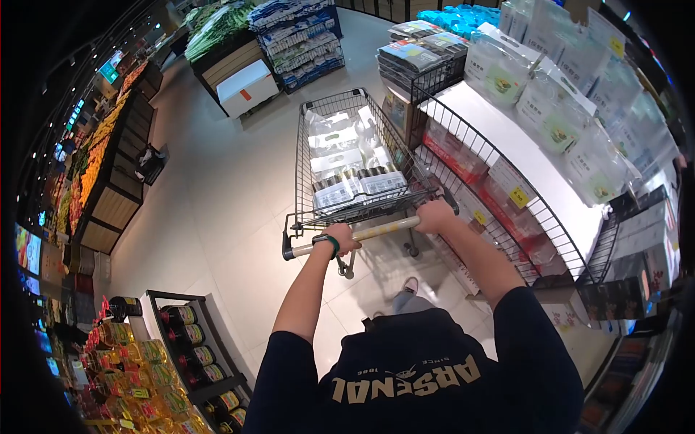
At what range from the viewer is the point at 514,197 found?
1.650 feet

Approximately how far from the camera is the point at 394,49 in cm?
57.5

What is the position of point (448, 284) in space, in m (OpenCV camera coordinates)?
(0.614, 0.439, 1.351)

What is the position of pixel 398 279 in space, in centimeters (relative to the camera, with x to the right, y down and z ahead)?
(28.2, 40.2, 142.5)

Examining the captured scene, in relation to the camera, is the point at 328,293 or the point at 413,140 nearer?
the point at 413,140

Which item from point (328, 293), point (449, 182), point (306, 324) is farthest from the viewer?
point (328, 293)

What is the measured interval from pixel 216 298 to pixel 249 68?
219.1 centimetres

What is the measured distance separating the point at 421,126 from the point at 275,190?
1207 mm

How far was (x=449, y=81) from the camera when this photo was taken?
0.650 meters

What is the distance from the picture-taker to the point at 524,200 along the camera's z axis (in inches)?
18.69

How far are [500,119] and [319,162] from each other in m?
0.758

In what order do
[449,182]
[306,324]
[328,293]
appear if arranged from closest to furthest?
[306,324] < [449,182] < [328,293]

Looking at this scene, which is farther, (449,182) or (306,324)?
(449,182)

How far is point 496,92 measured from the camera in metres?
0.563

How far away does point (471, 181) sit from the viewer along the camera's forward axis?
77.0 cm

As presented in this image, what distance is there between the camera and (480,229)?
84.9 centimetres

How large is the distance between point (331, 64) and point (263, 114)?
0.941 m

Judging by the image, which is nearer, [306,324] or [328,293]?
[306,324]

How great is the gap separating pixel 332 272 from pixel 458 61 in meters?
1.410

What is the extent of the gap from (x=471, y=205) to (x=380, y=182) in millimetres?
375

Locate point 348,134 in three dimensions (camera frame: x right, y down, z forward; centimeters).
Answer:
(-3.5, -40.3, 101.2)

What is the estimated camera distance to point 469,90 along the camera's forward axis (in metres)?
0.625

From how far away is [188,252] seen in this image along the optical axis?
1677 mm
